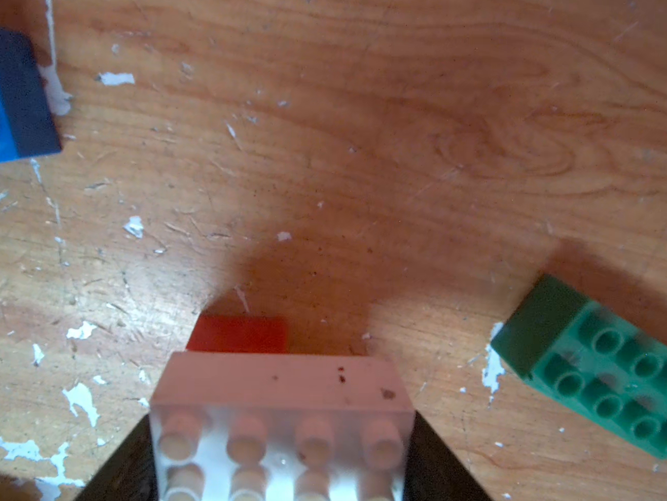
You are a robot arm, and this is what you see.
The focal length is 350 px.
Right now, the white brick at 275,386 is 2.2 centimeters from the gripper tips.
